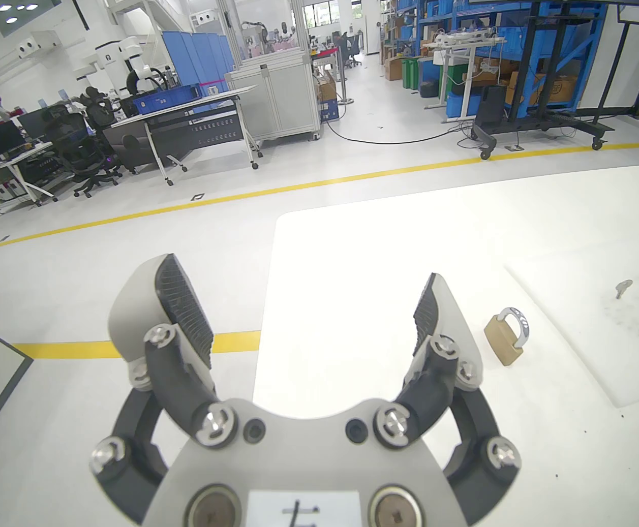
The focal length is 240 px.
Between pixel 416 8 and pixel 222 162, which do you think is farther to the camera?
pixel 416 8

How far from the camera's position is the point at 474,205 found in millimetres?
449

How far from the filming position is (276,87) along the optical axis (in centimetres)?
291.5

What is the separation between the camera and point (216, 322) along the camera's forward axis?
1.342 meters

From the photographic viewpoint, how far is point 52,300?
1701 mm

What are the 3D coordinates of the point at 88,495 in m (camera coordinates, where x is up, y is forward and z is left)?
(-0.934, 0.820, 0.927)

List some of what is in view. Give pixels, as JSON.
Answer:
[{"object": "thin white mat", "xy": [580, 319]}]

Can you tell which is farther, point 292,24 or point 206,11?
point 206,11

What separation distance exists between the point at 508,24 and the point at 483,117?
1.647m

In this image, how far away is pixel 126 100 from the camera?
2763 millimetres

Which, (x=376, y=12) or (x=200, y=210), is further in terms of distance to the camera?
(x=376, y=12)

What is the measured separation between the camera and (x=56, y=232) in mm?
2532

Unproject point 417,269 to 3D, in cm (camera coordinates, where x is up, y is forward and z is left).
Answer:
(-0.8, 36.7, -14.6)

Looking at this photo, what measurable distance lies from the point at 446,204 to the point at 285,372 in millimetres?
412

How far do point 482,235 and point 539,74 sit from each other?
11.090 feet

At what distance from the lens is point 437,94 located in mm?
4118

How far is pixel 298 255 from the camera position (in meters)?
0.425

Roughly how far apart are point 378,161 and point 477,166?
0.885 metres
